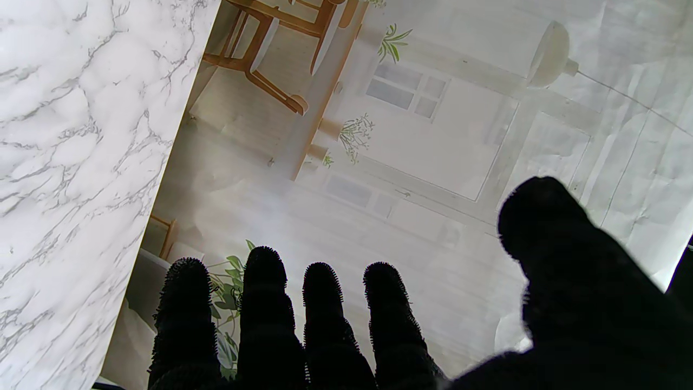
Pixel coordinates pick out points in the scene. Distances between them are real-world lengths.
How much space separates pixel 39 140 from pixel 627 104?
2.998ft

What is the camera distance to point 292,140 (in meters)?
0.642

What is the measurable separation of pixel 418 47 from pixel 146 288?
0.744 metres

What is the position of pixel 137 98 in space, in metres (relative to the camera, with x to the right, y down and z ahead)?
(-0.224, -0.111, 0.326)

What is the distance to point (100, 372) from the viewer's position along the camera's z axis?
55.7 centimetres

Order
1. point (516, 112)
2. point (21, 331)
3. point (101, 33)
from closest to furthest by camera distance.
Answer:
point (101, 33)
point (21, 331)
point (516, 112)

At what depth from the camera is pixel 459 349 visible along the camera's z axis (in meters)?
0.614

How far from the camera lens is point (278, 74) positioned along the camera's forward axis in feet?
2.121

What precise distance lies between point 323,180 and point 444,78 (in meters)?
0.326

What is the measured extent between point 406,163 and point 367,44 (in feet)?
0.875

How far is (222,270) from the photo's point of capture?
568mm

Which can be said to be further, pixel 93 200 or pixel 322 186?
pixel 322 186

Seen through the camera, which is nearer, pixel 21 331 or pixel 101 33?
pixel 101 33

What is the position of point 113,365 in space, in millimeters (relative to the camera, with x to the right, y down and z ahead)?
(-467, 344, 603)

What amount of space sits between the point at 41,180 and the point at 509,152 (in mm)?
695

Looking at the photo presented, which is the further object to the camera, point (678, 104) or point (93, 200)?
point (678, 104)

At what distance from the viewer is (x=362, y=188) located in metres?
0.628

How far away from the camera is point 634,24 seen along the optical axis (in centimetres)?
59.1

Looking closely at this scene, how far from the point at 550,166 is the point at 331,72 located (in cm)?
49.4

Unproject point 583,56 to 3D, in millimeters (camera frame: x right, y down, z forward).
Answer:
(496, -288, 592)

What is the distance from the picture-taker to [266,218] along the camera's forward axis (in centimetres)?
61.9

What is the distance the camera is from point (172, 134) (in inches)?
17.27

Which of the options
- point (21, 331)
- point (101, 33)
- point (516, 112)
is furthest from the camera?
point (516, 112)
